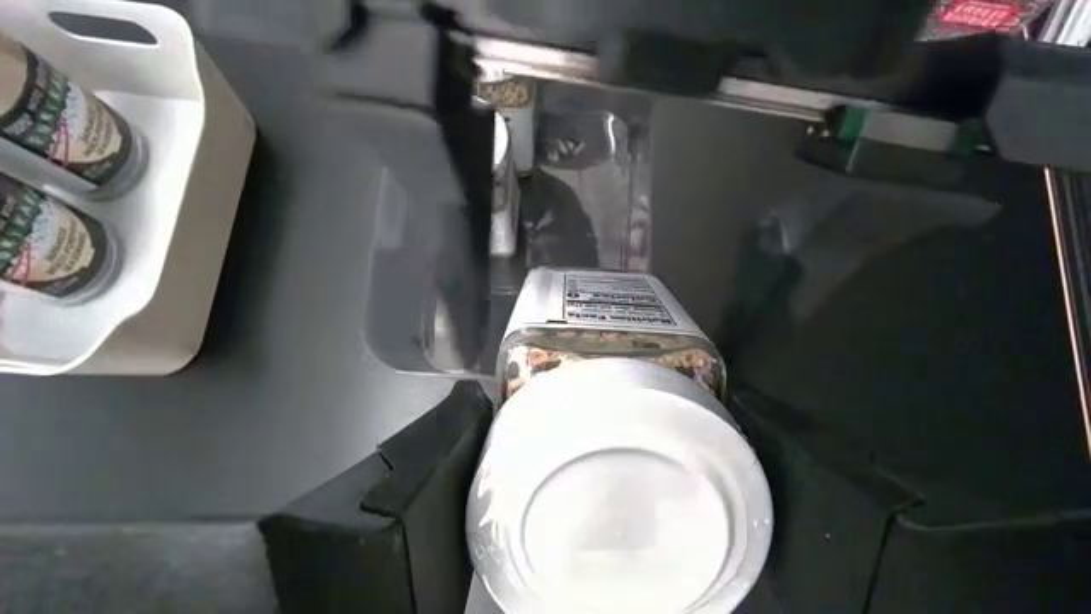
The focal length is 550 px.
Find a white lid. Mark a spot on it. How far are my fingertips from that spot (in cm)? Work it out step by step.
Where the fingertips would meet: at (601, 408), depth: about 11.0 cm
White lid: at (619, 509), depth: about 7.8 cm
Ahead = object depth - fingertip depth = 7.8 - 11.0 = -3.2 cm
Right of the fingertips: about 0.0 cm
Down from the fingertips: about 0.9 cm
Straight-line distance = sqrt(ahead^2 + right^2 + down^2) = sqrt((-3.2)^2 + 0.0^2 + 0.9^2) = 3.3 cm
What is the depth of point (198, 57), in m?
0.290
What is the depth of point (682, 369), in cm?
9.6
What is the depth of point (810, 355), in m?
0.336
